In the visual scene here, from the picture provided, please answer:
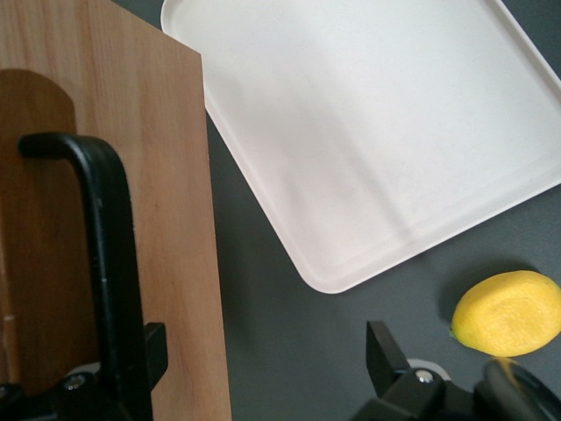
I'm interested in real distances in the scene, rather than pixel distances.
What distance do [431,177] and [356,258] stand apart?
0.338 ft

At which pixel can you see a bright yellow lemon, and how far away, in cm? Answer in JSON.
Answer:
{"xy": [512, 314], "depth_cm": 25.1}

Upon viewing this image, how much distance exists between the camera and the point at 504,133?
0.28 meters

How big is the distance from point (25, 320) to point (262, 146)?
28.0cm

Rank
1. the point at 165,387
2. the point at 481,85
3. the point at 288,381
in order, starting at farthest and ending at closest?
1. the point at 288,381
2. the point at 481,85
3. the point at 165,387

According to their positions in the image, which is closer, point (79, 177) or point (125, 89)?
point (79, 177)

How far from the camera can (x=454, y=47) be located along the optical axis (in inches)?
11.11

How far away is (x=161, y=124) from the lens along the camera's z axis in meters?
0.18

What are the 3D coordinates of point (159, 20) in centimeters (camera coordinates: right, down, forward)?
(-15.0, -22.6, 39.8)

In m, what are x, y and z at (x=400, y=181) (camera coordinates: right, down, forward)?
(0.106, -0.027, 0.310)

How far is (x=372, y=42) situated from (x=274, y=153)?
0.14 metres

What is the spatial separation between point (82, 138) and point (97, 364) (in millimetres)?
71

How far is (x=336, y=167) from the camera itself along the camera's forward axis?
333 millimetres

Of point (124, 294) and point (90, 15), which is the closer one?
point (124, 294)

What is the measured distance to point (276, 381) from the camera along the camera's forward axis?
38.6 centimetres

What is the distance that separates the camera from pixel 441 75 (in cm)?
28.9

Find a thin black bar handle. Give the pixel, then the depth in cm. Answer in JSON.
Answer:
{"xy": [110, 263], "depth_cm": 9.6}

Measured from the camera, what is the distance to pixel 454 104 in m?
0.29

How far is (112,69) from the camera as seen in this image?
151 millimetres
